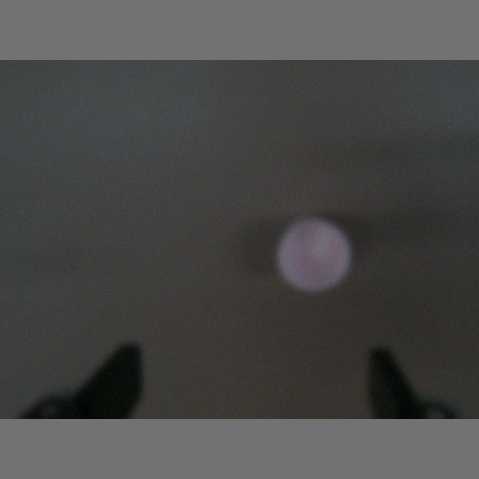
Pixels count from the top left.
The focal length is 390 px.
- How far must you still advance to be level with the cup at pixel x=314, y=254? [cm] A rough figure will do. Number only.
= 32
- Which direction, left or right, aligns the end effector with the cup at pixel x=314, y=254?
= right
